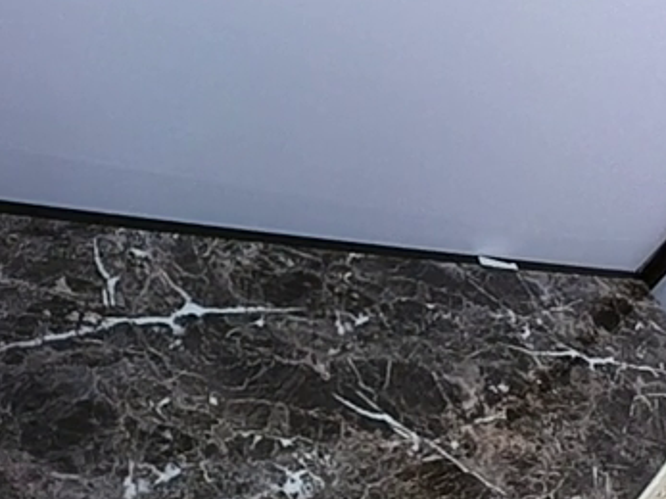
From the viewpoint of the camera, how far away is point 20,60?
43.4cm

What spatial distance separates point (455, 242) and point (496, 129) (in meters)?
0.163

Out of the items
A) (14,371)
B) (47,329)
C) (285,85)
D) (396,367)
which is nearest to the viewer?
(14,371)

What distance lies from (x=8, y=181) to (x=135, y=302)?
0.154 metres

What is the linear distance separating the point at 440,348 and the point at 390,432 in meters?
0.130

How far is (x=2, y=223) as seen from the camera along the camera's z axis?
1.574 ft

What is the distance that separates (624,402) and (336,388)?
38.0 centimetres

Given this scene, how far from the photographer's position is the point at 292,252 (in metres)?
0.624

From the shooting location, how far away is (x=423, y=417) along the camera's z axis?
543mm

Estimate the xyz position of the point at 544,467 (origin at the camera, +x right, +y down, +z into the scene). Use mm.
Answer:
(193, 200, 562)

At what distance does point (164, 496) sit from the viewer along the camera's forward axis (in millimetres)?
389

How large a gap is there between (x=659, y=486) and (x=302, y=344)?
0.401 m

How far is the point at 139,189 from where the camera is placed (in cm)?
56.0

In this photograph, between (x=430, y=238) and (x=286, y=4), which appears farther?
(x=430, y=238)

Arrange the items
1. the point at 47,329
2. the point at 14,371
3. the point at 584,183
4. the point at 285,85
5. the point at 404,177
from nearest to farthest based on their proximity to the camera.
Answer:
the point at 14,371 < the point at 47,329 < the point at 285,85 < the point at 404,177 < the point at 584,183

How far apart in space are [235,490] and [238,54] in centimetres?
32.4

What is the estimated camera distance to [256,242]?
1.995ft

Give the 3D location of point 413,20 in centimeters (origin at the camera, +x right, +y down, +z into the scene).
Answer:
(6.9, -19.2, 53.0)

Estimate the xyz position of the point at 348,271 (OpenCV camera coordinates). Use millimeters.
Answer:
(15, 21, 641)

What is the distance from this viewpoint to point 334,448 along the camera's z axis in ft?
1.571

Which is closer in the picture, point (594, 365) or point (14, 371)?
point (14, 371)

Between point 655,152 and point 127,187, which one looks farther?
point 655,152

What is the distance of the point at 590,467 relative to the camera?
589 mm
